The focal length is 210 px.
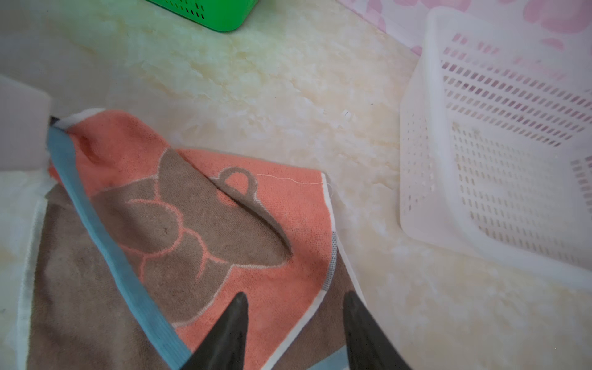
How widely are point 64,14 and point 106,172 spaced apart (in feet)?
0.800

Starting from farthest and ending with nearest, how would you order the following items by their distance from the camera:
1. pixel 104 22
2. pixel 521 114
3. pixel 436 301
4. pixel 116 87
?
pixel 521 114, pixel 104 22, pixel 116 87, pixel 436 301

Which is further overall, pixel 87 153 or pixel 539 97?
pixel 539 97

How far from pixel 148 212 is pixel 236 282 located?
0.308ft

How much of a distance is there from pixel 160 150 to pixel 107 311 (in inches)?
5.03

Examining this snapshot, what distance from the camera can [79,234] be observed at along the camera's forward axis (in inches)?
6.82

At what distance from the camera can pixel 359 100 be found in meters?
0.305

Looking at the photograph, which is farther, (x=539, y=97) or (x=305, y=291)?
(x=539, y=97)

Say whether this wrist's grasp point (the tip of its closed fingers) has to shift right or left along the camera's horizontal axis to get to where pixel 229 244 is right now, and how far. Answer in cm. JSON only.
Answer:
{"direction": "left", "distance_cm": 5.4}

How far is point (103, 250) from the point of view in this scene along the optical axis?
0.160 metres

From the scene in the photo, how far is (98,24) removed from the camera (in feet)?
0.870

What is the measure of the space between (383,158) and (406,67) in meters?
0.194

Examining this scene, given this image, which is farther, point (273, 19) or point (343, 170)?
point (273, 19)

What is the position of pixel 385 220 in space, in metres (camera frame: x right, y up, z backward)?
(0.106, -0.039, -0.241)

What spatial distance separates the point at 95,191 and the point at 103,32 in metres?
0.223

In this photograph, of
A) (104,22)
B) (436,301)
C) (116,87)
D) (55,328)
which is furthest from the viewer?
(104,22)

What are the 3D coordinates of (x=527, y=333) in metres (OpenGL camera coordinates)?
(0.252, -0.150, -0.224)

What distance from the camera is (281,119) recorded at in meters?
0.266

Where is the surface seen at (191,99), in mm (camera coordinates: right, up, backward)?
(-125, 96, -250)

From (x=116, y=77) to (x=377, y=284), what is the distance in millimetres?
365

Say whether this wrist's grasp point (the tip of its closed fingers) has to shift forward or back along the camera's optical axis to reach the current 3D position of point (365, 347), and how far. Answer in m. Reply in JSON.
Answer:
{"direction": "back", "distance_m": 0.028}

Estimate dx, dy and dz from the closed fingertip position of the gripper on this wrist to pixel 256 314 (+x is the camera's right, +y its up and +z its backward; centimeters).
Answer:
(-2.9, -4.5, -7.0)

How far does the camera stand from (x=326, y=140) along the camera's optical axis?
0.876ft

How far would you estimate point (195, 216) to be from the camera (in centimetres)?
18.3

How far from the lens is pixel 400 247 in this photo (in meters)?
0.232

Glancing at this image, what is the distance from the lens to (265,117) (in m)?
0.262

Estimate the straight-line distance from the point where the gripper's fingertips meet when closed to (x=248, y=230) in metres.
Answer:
0.095
